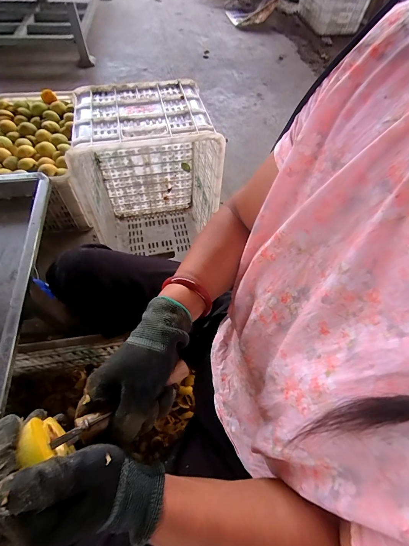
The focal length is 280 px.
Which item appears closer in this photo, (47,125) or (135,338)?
(135,338)

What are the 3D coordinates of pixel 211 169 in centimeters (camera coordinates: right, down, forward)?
(1.8, -27.4, 72.3)

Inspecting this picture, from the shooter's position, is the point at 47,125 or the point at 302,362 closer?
the point at 302,362

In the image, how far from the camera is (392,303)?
0.186m

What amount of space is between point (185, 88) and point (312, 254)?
677 millimetres

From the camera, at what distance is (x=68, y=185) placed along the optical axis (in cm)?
88.9

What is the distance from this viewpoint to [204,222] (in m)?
0.938

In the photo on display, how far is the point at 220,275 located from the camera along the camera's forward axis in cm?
35.9

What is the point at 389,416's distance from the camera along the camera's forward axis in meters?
0.171

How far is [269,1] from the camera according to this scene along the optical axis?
2.044 metres

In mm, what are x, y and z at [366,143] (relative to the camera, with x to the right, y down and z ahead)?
(117, -94, 202)

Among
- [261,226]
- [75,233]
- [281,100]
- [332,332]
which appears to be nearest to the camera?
[332,332]

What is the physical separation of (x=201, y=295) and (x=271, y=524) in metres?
0.215

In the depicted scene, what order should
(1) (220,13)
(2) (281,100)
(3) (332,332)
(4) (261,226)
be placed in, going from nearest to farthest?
(3) (332,332), (4) (261,226), (2) (281,100), (1) (220,13)

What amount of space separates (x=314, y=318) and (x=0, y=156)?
108.3cm

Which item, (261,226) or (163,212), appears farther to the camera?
(163,212)

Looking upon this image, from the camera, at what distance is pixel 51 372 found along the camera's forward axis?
0.747 m

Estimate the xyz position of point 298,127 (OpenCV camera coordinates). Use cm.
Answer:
(9.2, -14.4, 27.2)

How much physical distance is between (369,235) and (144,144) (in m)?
0.527

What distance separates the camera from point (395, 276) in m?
0.182

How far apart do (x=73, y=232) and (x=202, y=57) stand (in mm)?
1507

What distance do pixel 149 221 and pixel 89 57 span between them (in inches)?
49.54

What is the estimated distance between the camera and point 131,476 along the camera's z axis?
228 millimetres
